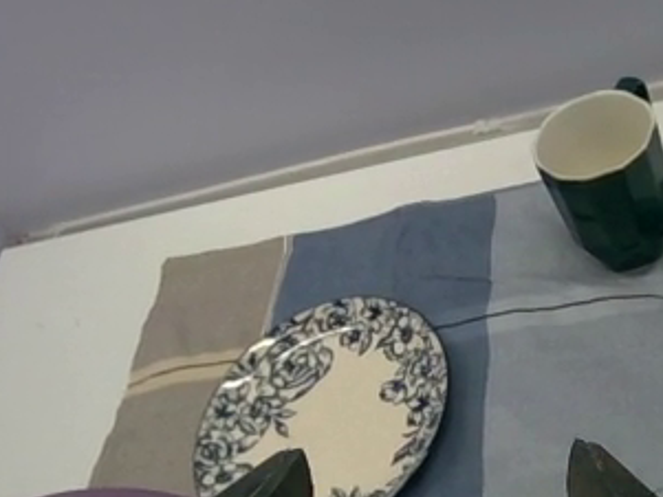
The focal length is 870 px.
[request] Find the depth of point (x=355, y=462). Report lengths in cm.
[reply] 62 centimeters from the camera.
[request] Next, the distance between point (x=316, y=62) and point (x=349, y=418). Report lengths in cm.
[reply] Roughly 34 centimeters in a straight line.
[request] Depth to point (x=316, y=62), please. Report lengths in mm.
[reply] 821 millimeters from the camera.
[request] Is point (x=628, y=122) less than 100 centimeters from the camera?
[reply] yes
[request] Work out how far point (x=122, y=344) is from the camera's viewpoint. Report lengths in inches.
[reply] Depth: 34 inches.
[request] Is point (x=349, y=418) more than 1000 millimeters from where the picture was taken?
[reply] no
